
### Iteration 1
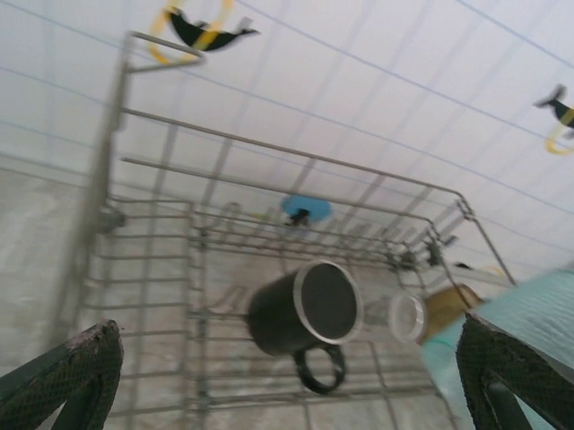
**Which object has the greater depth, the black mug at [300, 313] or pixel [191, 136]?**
pixel [191, 136]

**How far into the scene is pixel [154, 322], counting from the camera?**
38.9 centimeters

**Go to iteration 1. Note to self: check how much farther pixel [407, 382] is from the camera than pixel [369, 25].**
9.3 centimeters

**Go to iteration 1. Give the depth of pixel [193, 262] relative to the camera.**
45.5 centimeters


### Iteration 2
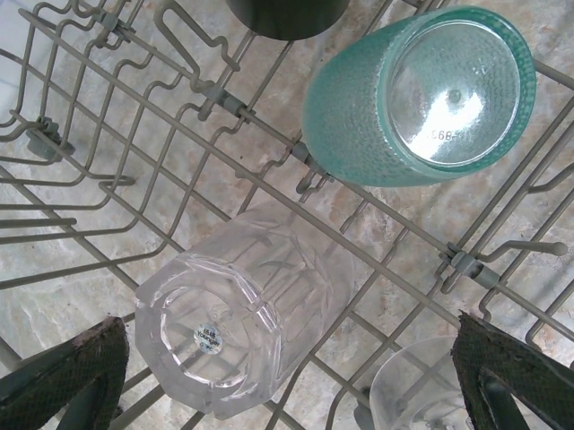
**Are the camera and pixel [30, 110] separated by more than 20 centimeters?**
yes

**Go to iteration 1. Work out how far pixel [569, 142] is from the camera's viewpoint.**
51.3 centimeters


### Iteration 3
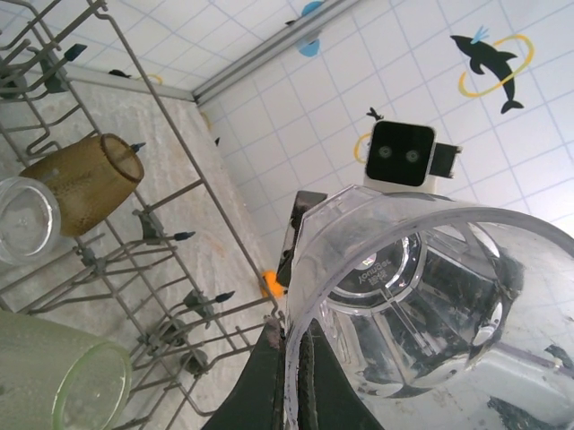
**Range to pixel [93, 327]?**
36.0 centimeters

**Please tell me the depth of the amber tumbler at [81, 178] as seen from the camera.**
28.5 centimeters

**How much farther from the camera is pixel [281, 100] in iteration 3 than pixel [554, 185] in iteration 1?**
21.4 centimeters

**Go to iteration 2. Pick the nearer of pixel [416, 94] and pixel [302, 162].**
pixel [416, 94]

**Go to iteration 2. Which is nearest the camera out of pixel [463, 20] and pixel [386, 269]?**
pixel [463, 20]

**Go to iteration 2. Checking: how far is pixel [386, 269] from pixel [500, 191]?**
8.8 centimeters

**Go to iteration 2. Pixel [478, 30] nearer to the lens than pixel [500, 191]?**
yes

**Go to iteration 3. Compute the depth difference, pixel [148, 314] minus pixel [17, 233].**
20.4 centimeters

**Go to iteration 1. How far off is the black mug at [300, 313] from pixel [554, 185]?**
52.7 centimeters

